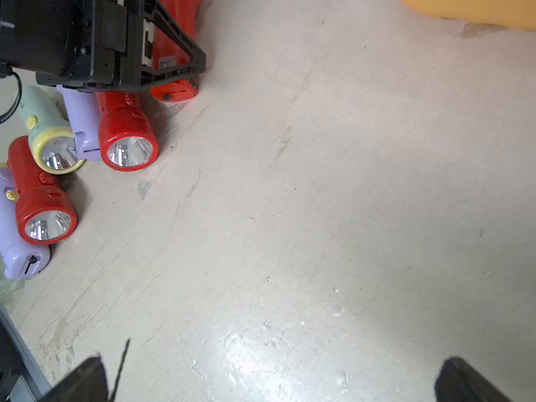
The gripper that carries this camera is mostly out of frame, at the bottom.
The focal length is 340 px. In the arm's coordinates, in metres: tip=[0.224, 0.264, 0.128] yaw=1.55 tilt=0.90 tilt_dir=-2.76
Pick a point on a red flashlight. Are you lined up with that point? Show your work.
Red flashlight: pixel (44, 207)
Spot straight below the gripper: (365, 352)
Gap right in the image ≈ -0.269 m
Gap up in the image ≈ 0.102 m
Image right, in the arm's axes = (cos(yaw), sin(yaw)) = (cos(1.55), sin(1.55)) = (0.021, 1.000)
Image up, in the arm's axes = (-sin(yaw), cos(yaw)) = (-1.000, 0.021)
Move = gap right × image right + gap up × image up = -0.269 × (0.021, 1.000) + 0.102 × (-1.000, 0.021) = (-0.108, -0.267) m
Goal = tip + move = (0.224, 0.264) + (-0.108, -0.267) = (0.116, -0.003) m
Length of the move = √((-0.108)² + (-0.267)²) = 0.288 m
Lined up (within 0.02 m)? 0.288 ≥ 0.02, so no
